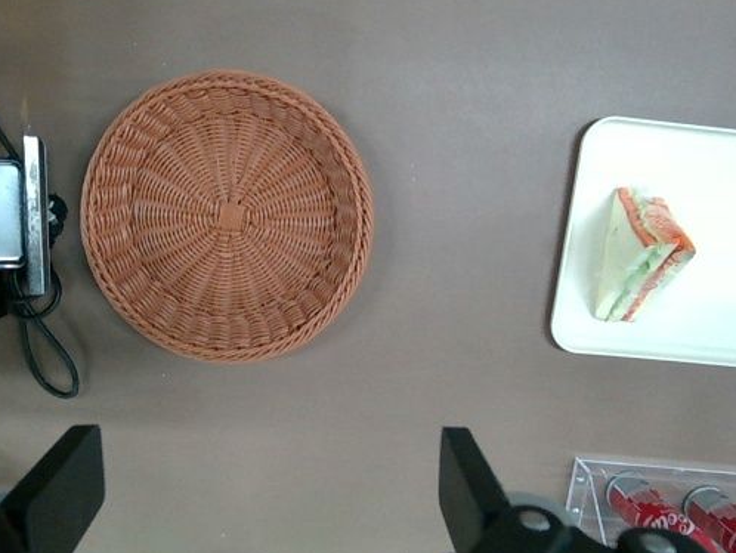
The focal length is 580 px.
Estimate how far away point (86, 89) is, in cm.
60.3
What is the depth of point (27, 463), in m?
0.672
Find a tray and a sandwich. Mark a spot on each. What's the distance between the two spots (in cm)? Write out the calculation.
Tray: pixel (727, 154), depth ≈ 62.7 cm
Sandwich: pixel (640, 272), depth ≈ 56.4 cm
Gap in the image plane ≈ 18.3 cm
Depth gap = 62.7 - 56.4 = 6.3 cm
Distance = √(gap in the image plane² + depth gap²) = √(18.3² + 6.3²) = 19.4 cm
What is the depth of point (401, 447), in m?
0.678
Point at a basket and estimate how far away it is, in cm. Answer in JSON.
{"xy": [226, 215], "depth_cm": 60.7}
